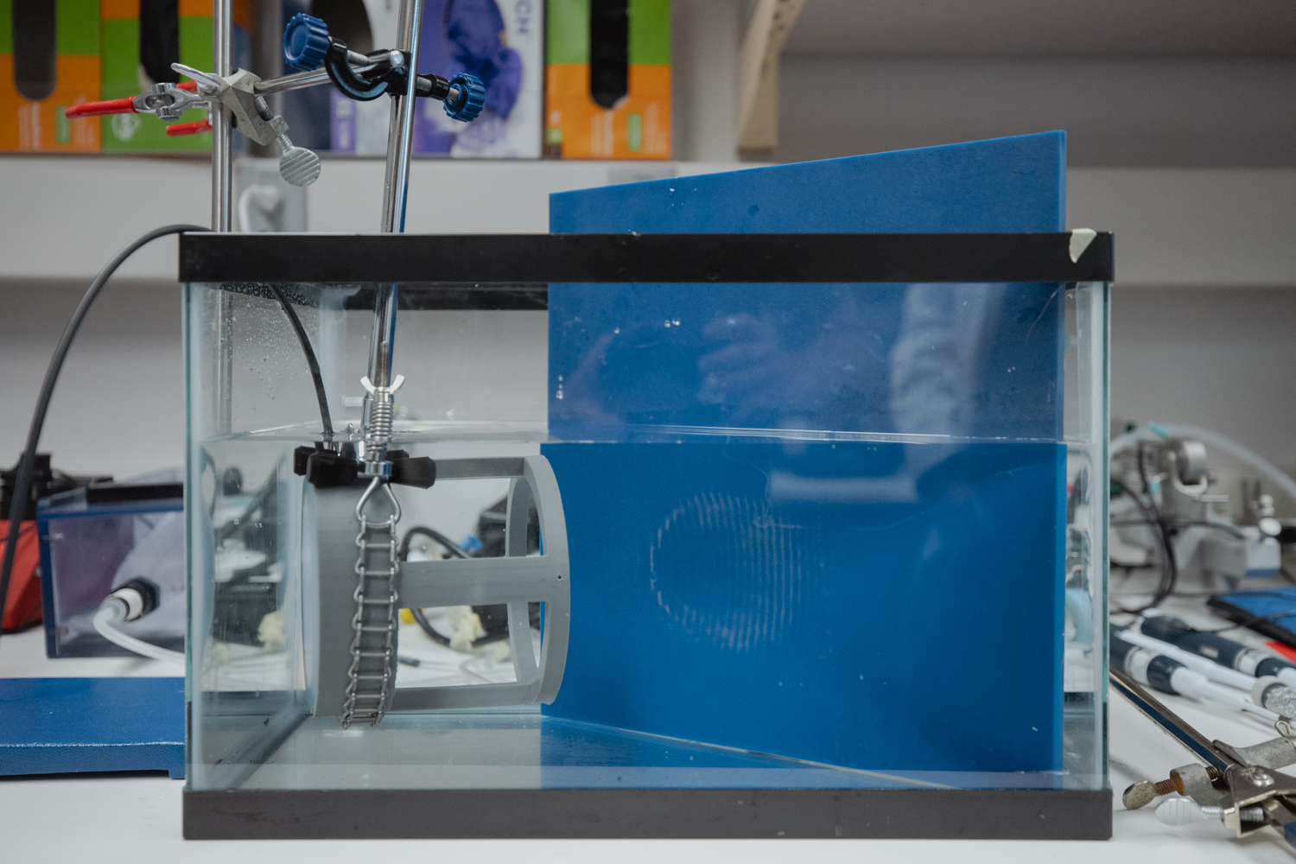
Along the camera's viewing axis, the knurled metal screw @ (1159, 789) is 442 mm out.
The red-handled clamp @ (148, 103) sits 465 mm from the camera.
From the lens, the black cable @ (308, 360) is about 496 mm away.
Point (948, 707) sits 458 mm from the camera.
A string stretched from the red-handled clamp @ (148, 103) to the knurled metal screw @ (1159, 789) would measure 578 mm.
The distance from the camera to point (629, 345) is 522 mm.
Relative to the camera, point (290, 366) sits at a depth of 495 mm.
